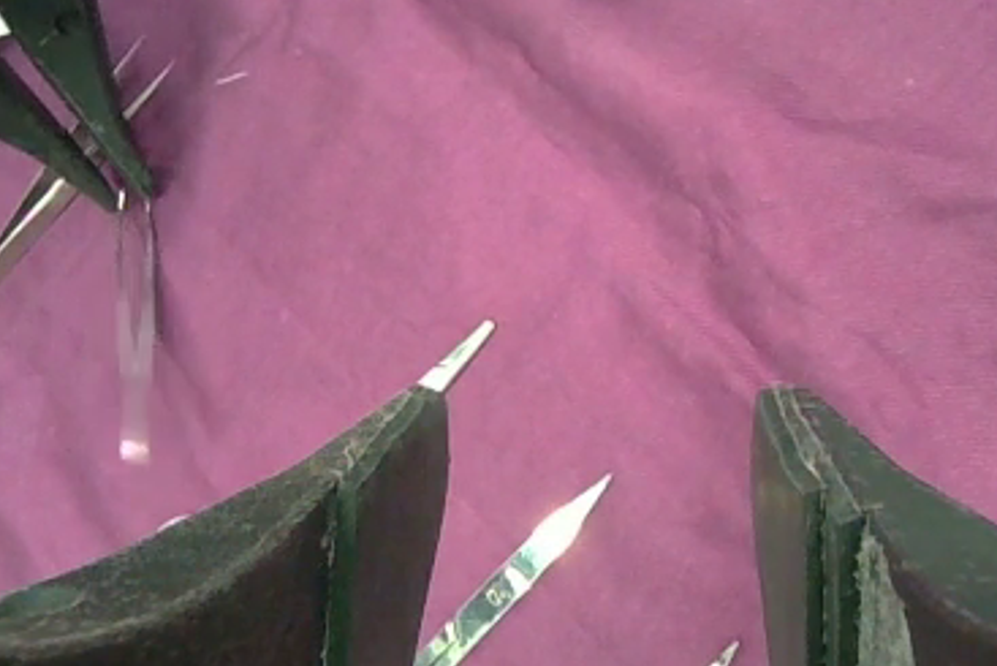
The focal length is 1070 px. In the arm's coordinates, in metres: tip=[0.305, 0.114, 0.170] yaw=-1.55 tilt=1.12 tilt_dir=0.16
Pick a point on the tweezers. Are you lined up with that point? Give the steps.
Tweezers: pixel (50, 194)
Where the gripper would land, going straight down: (768, 460)
Error right in the picture: about -0.246 m
Error up in the picture: about 0.096 m
Picture right, in the arm's axes = (cos(yaw), sin(yaw)) = (cos(-1.55), sin(-1.55)) = (0.021, -1.000)
Picture up, in the arm's axes = (-sin(yaw), cos(yaw)) = (1.000, 0.021)
Move = error right * picture right + error up * picture up = -0.246 * (0.021, -1.000) + 0.096 * (1.000, 0.021) = (0.091, 0.248) m
Goal = tip + move = (0.305, 0.114) + (0.091, 0.248) = (0.396, 0.362) m
Length of the move = sqrt(0.091^2 + 0.248^2) = 0.264 m
Lined up (within 0.02 m)? 0.264 >= 0.02, so no
